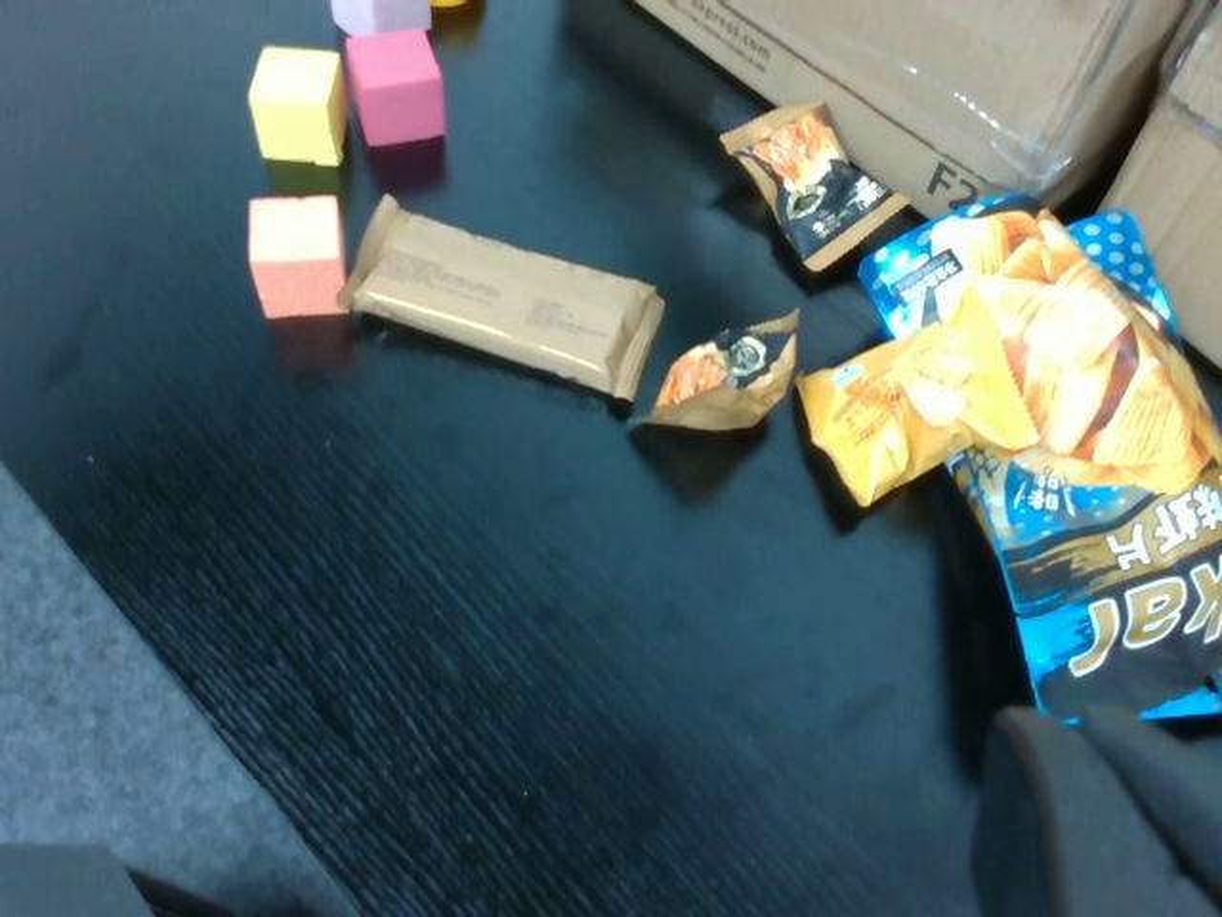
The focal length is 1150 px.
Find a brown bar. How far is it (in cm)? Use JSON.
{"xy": [506, 300], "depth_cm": 49.7}
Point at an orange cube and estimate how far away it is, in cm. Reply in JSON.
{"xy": [296, 249], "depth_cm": 48.4}
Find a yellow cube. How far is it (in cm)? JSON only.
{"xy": [300, 98], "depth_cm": 52.6}
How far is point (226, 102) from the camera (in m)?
0.563
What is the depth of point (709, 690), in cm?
43.2
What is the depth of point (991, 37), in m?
0.489
